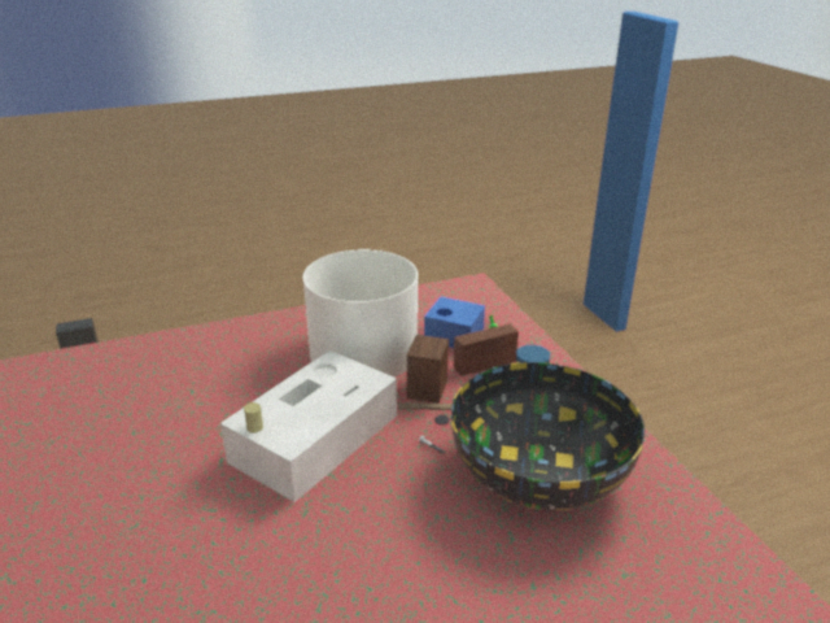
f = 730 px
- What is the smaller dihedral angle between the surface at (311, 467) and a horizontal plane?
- About 90 degrees.
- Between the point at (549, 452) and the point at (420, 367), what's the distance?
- About 7 inches.
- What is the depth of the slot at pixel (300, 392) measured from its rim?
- About 1 inch.
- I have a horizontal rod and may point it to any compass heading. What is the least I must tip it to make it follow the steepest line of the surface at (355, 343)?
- About 90 degrees.
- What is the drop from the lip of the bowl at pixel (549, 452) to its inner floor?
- About 3 inches.
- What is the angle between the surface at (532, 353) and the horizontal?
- About 0 degrees.
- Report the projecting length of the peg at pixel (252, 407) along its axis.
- About 1 inch.
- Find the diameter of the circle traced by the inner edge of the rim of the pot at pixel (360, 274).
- About 6 inches.
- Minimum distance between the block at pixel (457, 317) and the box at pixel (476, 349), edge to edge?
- About 1 inch.
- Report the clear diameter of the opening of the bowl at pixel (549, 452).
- About 8 inches.
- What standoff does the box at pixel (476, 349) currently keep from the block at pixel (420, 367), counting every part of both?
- About 1 inch.
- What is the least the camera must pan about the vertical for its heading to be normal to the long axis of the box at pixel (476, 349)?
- About 25 degrees.
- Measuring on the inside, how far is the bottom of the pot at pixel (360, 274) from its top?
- About 5 inches.
